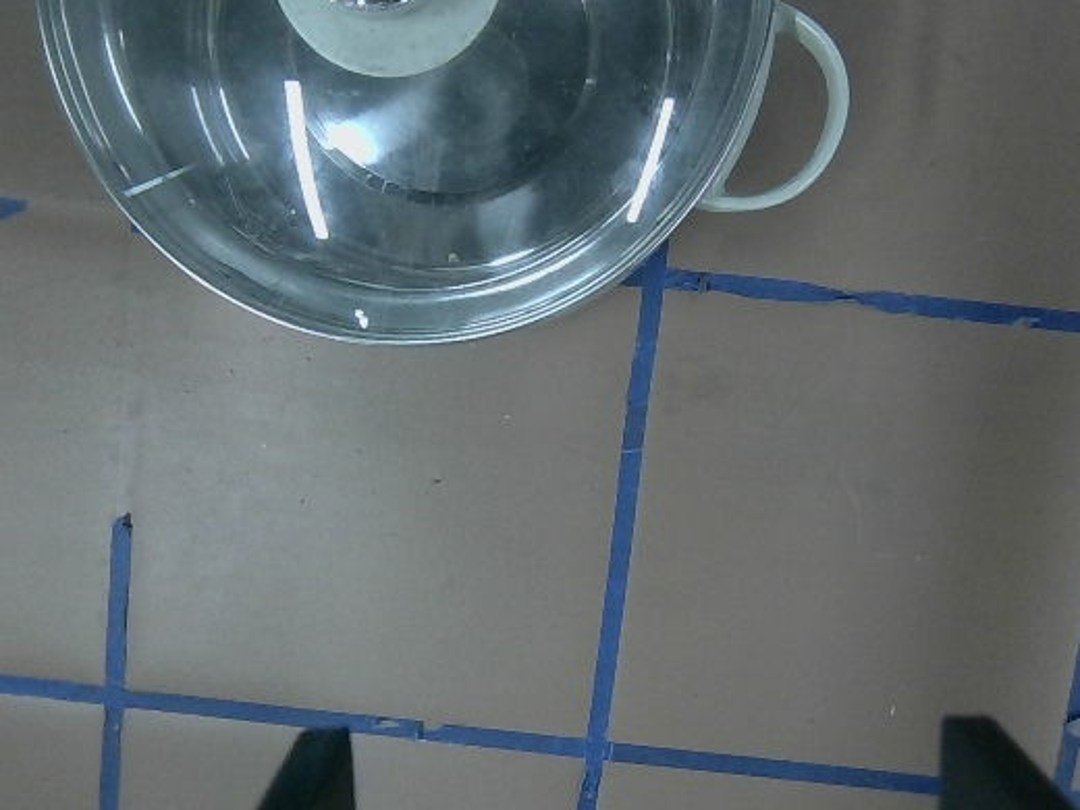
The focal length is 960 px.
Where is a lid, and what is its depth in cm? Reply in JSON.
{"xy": [401, 119], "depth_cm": 41.5}
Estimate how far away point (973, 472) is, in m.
0.465
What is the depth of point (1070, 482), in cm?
46.5
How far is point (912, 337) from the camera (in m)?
0.457
